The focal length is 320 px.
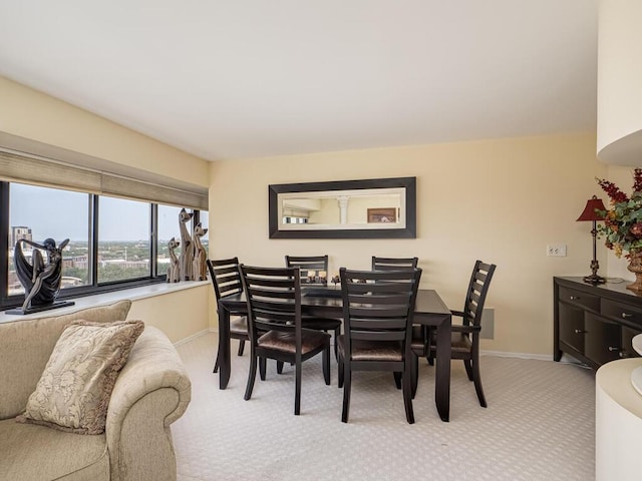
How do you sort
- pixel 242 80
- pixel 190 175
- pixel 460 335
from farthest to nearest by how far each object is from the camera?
pixel 190 175 > pixel 460 335 > pixel 242 80

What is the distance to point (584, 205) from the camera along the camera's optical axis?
10.6ft

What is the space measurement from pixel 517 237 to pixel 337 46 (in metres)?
2.74

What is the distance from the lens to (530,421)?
7.05 ft

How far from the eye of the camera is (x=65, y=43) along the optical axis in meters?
1.74

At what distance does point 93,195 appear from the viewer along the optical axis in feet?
10.8

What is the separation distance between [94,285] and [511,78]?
4.04 metres

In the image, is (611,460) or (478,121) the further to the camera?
(478,121)

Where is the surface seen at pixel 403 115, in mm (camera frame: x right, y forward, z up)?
(710, 2760, 1071)

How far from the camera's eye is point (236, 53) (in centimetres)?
184

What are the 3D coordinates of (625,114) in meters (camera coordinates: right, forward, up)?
(1.11, 1.17, 0.46)

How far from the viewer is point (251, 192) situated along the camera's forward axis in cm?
419

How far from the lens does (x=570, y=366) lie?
309cm

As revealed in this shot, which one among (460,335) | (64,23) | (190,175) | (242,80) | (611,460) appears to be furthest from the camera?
(190,175)

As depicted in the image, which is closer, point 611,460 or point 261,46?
point 611,460

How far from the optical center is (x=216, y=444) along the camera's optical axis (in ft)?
6.30

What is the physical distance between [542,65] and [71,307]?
3.82m

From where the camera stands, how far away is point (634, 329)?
2.20m

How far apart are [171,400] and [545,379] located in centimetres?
304

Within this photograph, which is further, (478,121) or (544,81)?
(478,121)

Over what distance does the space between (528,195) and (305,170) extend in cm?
246

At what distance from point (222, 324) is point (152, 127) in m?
1.94

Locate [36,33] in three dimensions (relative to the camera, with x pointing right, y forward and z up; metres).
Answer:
(-1.46, 1.65, 1.06)
